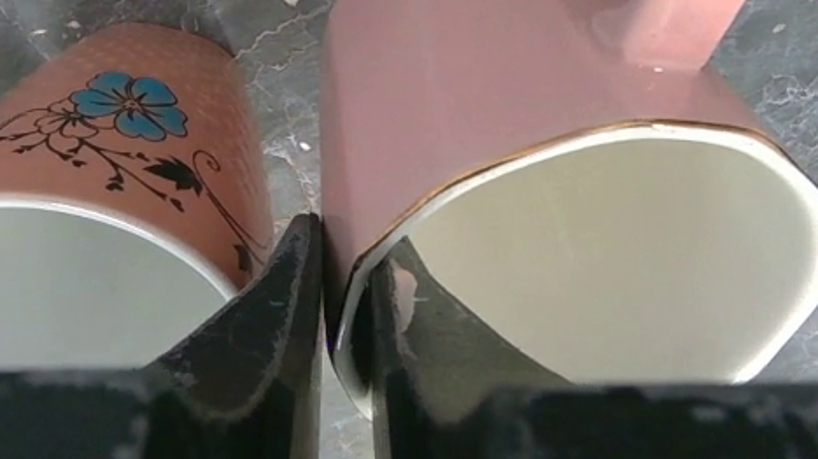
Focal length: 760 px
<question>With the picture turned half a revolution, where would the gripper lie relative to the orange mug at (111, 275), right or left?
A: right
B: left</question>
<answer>B</answer>
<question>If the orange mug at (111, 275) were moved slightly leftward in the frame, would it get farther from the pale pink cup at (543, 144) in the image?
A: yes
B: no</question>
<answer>A</answer>
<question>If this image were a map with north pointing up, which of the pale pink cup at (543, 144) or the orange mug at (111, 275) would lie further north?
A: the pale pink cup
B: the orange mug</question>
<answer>A</answer>
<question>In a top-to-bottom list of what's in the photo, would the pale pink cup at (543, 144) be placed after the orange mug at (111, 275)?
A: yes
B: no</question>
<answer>B</answer>
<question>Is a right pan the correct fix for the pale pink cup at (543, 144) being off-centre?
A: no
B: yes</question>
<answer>B</answer>
